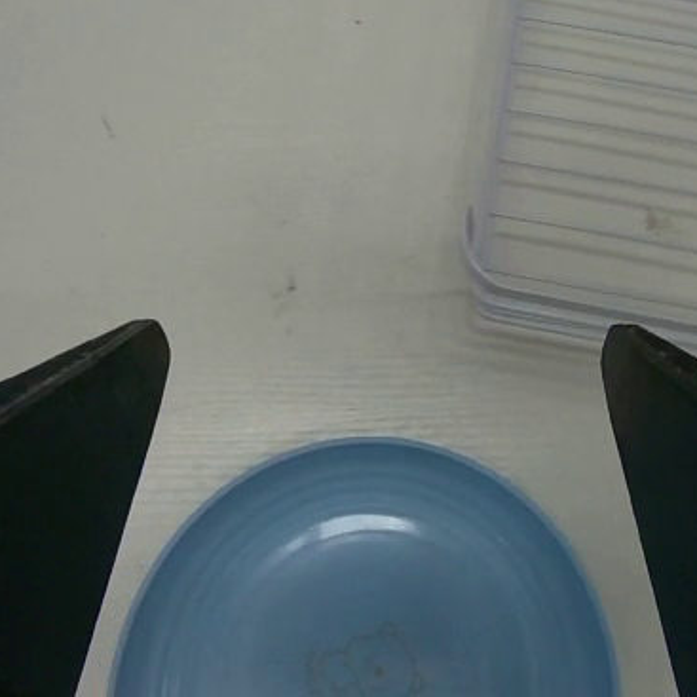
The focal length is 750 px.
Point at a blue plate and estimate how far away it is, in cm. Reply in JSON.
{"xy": [357, 568], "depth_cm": 31.7}
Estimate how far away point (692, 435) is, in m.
0.105
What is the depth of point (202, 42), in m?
0.412
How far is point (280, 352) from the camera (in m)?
0.353
